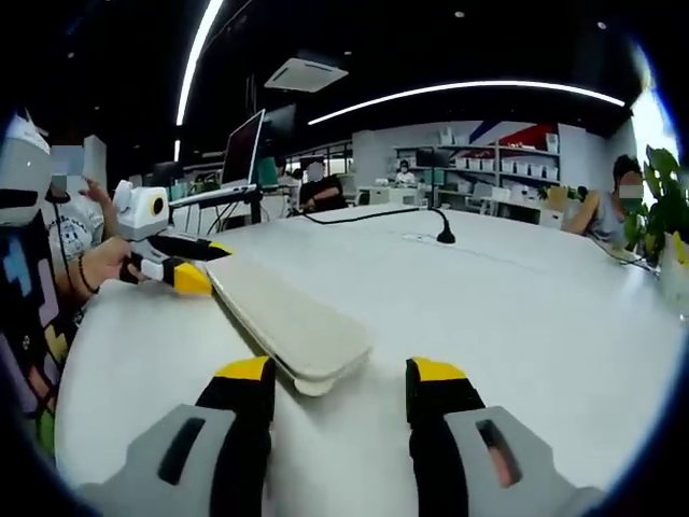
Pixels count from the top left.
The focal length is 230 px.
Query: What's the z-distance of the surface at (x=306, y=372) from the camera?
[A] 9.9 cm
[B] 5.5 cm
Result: A
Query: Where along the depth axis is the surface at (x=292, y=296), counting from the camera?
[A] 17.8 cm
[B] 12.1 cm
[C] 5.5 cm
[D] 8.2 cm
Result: A
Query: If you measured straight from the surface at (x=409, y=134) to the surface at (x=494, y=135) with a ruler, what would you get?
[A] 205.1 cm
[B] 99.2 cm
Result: A
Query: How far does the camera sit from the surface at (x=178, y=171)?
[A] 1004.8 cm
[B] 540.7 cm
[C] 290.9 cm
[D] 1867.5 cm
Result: C
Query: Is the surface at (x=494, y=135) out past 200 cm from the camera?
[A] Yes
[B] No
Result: A
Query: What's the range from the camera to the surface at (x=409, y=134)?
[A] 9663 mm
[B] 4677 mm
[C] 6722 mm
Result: B
